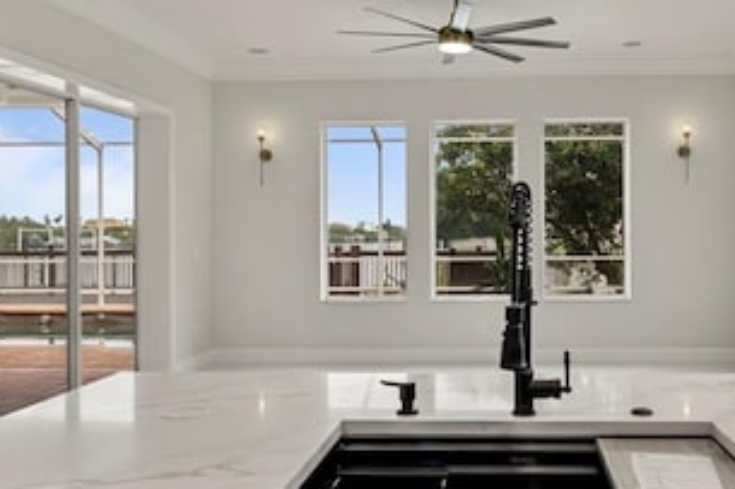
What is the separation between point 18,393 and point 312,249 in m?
3.08

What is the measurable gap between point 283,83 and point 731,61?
4.19m

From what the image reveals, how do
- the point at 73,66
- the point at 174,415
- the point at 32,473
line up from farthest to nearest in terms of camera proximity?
1. the point at 73,66
2. the point at 174,415
3. the point at 32,473

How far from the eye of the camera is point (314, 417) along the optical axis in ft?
5.44

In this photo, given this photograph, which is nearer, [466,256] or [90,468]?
[90,468]

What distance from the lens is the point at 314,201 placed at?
764 cm

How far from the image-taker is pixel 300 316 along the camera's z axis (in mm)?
7679

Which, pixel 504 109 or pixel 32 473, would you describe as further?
pixel 504 109

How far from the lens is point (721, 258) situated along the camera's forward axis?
6.92 m

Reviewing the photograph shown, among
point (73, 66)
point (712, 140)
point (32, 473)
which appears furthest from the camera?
point (712, 140)

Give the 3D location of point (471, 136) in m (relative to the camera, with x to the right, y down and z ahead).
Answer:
(1.02, -1.04, 7.44)

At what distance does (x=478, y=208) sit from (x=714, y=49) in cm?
258

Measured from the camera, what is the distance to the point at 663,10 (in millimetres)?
5480

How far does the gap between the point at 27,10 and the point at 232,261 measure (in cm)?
327

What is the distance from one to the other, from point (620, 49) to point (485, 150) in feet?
5.11

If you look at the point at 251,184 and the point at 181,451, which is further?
the point at 251,184

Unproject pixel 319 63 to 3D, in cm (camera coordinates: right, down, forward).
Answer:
(-41, -168, 746)

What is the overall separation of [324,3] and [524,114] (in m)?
2.46

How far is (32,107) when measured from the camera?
209 inches

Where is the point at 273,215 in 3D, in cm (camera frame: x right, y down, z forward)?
(-86, -27, 771)

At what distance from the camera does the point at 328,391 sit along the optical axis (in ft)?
6.30

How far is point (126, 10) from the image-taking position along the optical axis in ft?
19.3

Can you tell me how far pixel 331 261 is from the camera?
7707mm
